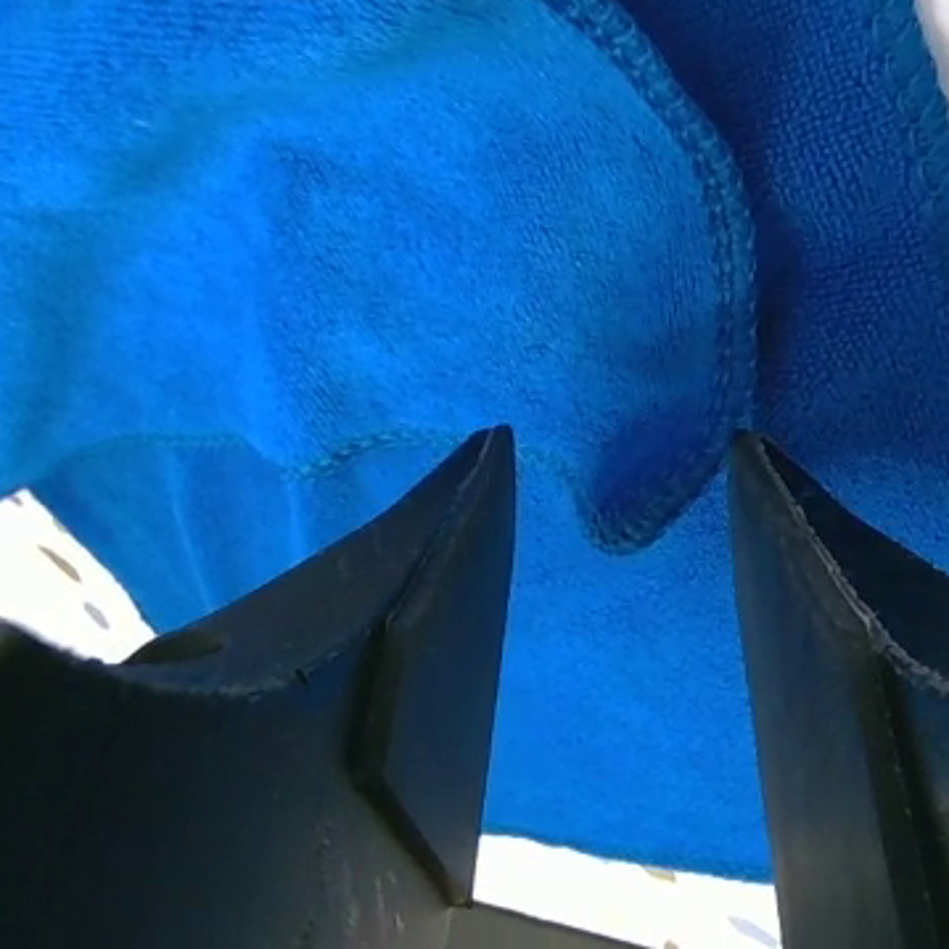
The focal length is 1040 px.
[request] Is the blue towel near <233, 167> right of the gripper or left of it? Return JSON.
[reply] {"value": "left"}
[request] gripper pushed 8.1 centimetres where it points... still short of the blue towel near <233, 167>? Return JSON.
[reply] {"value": false}
